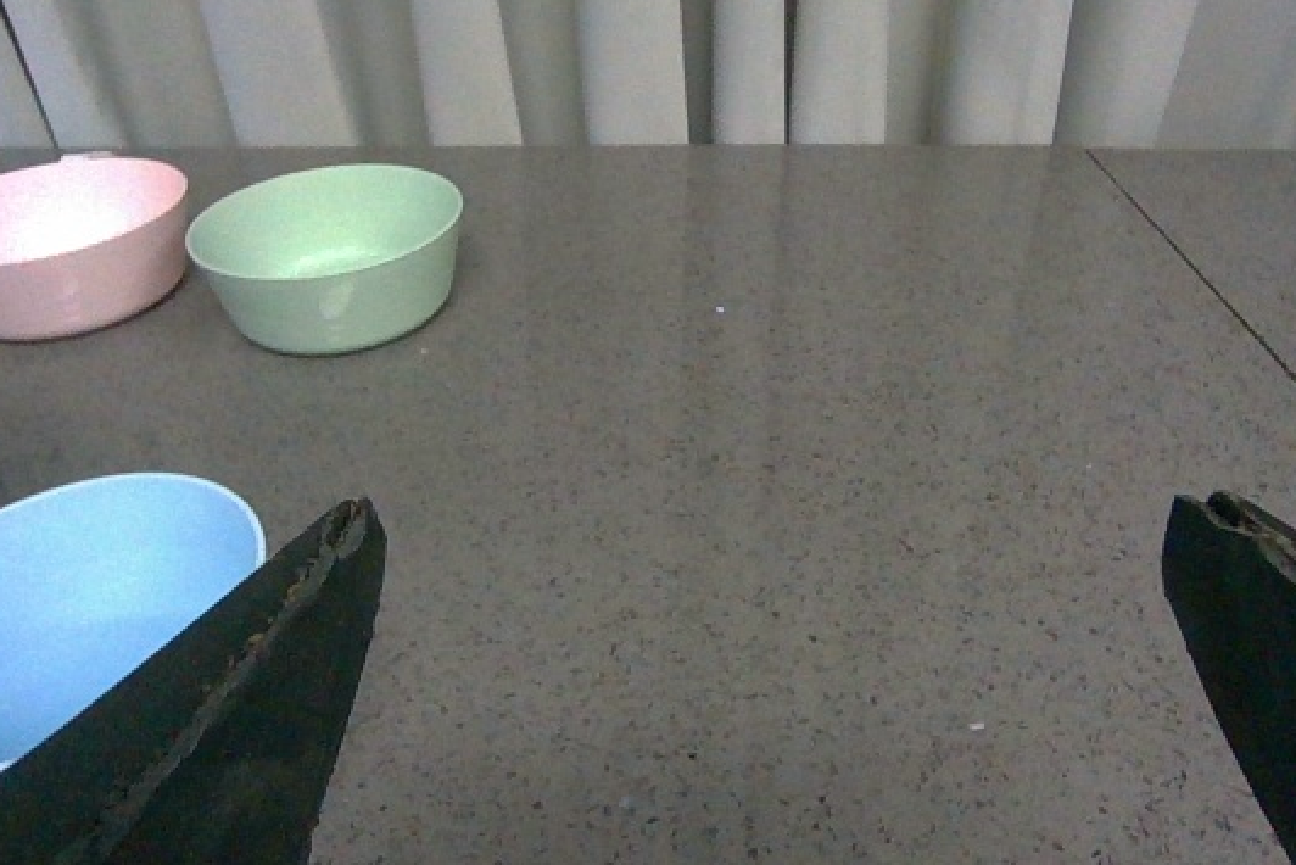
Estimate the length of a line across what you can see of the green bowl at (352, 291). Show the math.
Actual size ~ 10.0 cm
Edge pixels: (203, 271), (453, 249)
Size in the image = sqrt((453 - 203)**2 + (271 - 249)**2) = 251 px
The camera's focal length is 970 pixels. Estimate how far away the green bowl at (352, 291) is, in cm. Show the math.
Depth = focal length * actual size / size in the image = 970 * 10.0 / 251 = 38.6 cm
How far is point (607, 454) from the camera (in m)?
0.354
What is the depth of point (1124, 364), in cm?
40.2
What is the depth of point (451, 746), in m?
0.251
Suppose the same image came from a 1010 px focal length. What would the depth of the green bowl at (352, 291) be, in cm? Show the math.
Depth = focal length * actual size / size in the image = 1010 * 10.0 / 251 = 40.2 cm
